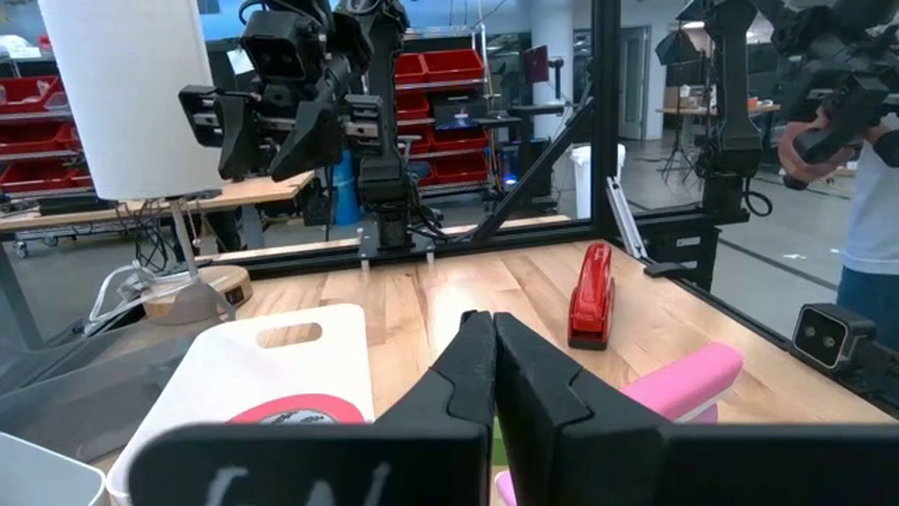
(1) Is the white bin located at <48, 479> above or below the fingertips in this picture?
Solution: below
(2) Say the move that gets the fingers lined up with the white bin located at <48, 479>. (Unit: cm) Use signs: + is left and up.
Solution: (23.9, -14.9)
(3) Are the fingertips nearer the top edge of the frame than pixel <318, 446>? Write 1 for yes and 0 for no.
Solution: 1
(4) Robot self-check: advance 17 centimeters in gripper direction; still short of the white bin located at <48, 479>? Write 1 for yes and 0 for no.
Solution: 0
